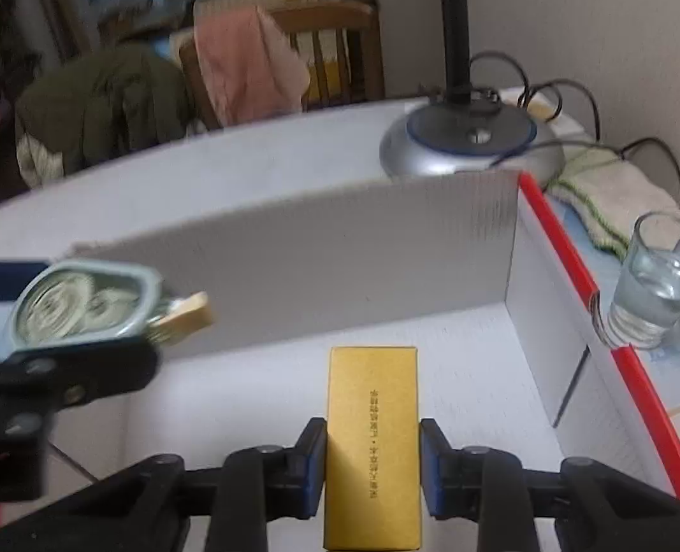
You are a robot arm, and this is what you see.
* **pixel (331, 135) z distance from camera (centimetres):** 50.7
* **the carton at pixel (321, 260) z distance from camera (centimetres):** 27.0
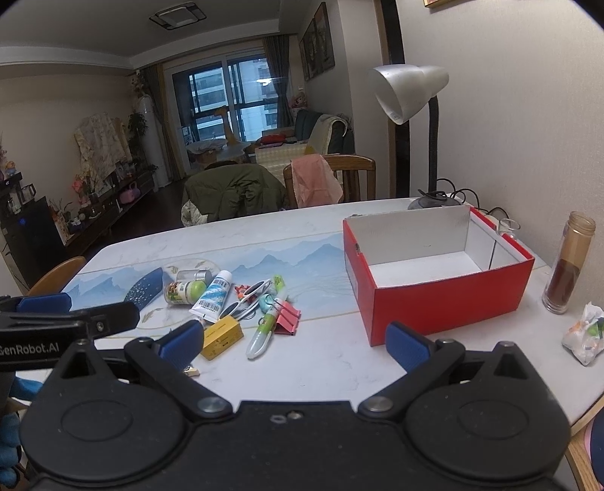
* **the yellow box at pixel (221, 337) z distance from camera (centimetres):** 39.6
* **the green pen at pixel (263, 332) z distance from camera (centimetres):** 40.9
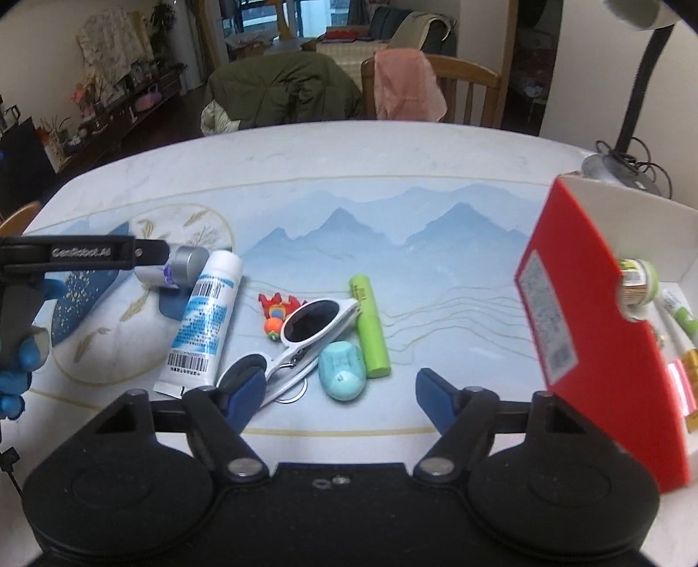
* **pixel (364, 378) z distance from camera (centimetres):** 20.0
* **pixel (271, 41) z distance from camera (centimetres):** 262.6
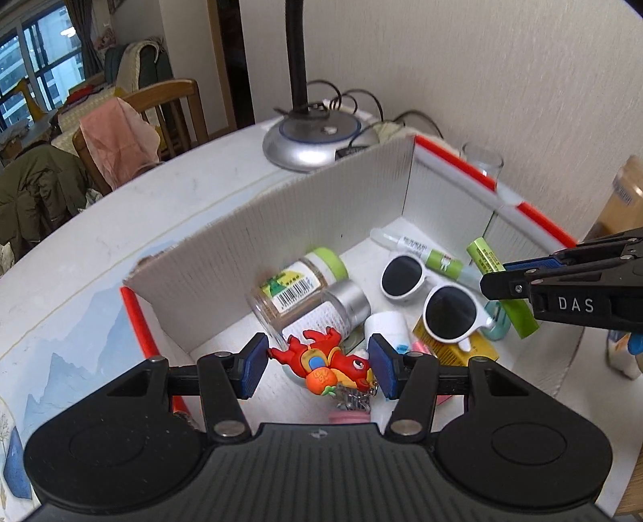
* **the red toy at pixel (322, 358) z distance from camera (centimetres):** 13.8
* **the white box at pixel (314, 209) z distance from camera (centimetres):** 23.7
